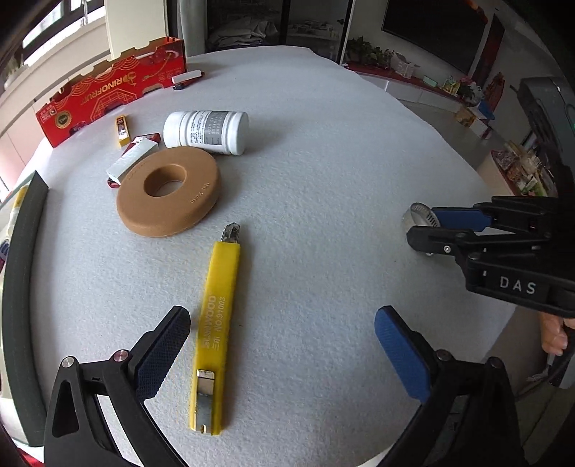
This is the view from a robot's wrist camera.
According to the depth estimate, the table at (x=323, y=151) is 193 mm from the camera.
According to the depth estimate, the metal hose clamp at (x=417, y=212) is 144 mm from the camera.
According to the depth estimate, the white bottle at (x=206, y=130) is 149 mm from the camera.
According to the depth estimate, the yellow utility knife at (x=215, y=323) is 105 mm from the camera.
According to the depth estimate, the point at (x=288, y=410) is 91 mm from the camera.
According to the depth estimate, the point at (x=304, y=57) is 405 mm from the camera.
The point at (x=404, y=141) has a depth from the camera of 227 mm.
